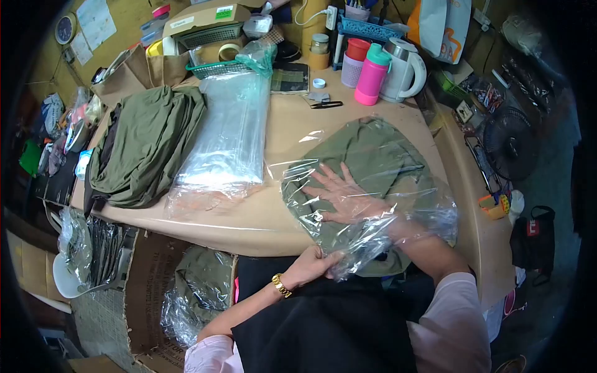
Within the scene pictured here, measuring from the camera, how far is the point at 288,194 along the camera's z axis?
0.389m

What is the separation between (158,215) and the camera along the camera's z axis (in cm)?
35.4

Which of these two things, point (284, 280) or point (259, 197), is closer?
point (284, 280)

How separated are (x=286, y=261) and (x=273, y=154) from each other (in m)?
0.256

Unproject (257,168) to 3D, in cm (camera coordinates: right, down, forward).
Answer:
(-8.8, -4.7, 43.1)

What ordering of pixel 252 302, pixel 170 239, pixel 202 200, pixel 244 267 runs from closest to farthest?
pixel 252 302
pixel 202 200
pixel 244 267
pixel 170 239

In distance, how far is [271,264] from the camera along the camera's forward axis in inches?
16.70

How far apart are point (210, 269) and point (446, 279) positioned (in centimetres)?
88.6

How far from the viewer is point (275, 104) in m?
0.533

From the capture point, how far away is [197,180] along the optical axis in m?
0.422

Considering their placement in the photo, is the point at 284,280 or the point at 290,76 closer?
the point at 284,280

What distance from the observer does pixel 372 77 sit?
445 mm

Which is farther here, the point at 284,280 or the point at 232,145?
the point at 232,145

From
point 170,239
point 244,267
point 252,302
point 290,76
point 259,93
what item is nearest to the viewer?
point 252,302

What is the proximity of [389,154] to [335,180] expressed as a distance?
16.7 cm

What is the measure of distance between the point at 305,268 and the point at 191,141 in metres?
0.408

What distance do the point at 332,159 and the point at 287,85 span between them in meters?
0.316

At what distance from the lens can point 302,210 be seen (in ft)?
1.234

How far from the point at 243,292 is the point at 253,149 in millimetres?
356

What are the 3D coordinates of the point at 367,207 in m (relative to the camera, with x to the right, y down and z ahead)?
(0.142, 0.036, 0.360)

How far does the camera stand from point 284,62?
632mm

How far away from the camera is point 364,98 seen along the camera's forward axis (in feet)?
1.703

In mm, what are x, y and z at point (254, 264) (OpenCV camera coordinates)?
(-100, 183, 436)
